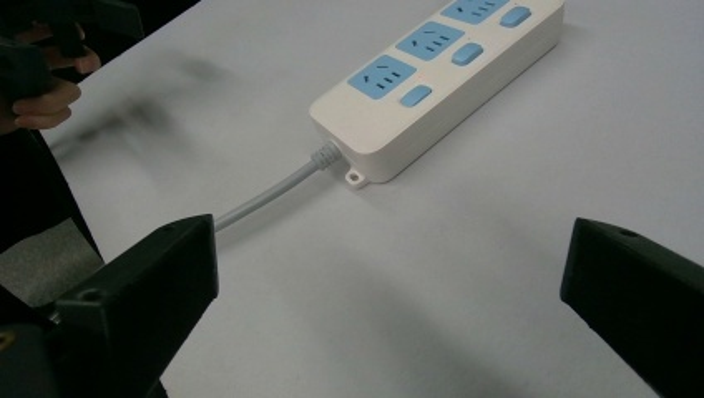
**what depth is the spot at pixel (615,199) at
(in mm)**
About 167 millimeters

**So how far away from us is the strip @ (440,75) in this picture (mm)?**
About 212 millimeters

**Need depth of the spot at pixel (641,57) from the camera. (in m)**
About 0.210 meters

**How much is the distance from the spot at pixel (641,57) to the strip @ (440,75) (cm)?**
About 11.8 centimeters

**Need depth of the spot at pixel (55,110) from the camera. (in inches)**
About 12.2 inches

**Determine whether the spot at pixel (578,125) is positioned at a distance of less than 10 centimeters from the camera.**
No

